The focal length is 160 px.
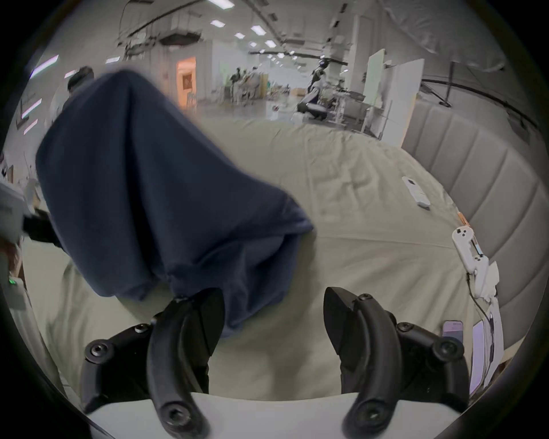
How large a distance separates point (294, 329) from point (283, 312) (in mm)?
22

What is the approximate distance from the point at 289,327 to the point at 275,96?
6858 mm

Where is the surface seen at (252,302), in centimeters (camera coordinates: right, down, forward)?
(-2.3, 8.5, 15.3)

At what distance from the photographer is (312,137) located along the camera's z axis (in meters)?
0.53

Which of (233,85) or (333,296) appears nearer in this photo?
(333,296)

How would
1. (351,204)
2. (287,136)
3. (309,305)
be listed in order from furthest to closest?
(287,136) > (351,204) > (309,305)

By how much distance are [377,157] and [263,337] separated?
638 millimetres

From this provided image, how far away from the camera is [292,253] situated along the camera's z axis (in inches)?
7.69

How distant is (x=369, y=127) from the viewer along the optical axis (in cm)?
320.1

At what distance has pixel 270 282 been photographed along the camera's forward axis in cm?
16.9

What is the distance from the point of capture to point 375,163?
451 millimetres

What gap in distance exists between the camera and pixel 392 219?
0.873ft

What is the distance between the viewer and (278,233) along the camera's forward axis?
0.20 metres

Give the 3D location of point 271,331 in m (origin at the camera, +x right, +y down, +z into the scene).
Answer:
(-0.003, 0.110, 0.136)

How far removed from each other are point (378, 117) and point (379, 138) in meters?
0.64

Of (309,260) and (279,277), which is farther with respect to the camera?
(309,260)

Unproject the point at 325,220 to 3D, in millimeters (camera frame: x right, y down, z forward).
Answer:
(80, 1, 248)

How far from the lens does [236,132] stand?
1.675ft

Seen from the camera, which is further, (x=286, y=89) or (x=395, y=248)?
(x=286, y=89)

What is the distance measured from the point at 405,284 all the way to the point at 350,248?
0.344 feet

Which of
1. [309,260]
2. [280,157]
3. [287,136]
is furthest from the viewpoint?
[287,136]

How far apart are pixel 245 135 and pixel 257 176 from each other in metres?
0.27

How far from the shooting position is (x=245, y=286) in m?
0.16
